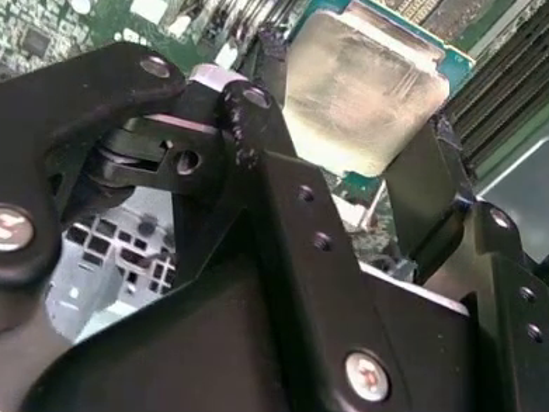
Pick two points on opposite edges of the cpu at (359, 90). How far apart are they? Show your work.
Actual size ≈ 4.1 cm
Edge pixels: (289, 48), (420, 127)
Size in the image = √((420 − 289)² + (127 − 48)²) = 153 px
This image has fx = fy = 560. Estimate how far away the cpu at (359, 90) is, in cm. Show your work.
Depth = focal length × actual size ÷ size in the image = 560 × 4.1 ÷ 153 = 15.0 cm
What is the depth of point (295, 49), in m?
0.137
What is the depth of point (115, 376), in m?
0.056
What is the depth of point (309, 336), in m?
0.064
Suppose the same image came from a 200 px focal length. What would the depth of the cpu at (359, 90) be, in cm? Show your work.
Depth = focal length × actual size ÷ size in the image = 200 × 4.1 ÷ 153 = 5.4 cm
